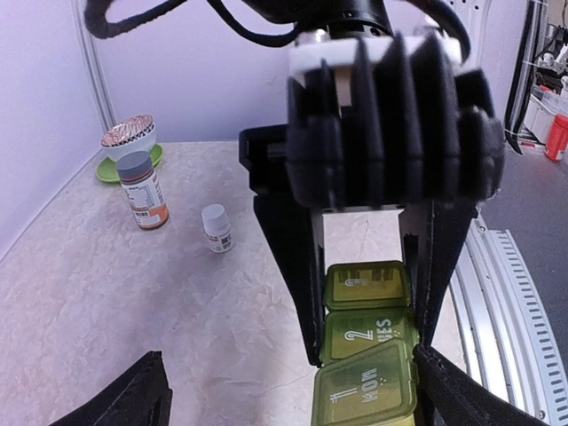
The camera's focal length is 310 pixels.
<question>The gripper must shift which way to line up with the white bottle at column 214, row 215, left or right?</question>
<answer>Left.</answer>
<question>How far ahead along the tool axis is the white bottle at column 214, row 215 from the TCP (cm)? Roughly is fine.</question>
<answer>27cm.</answer>
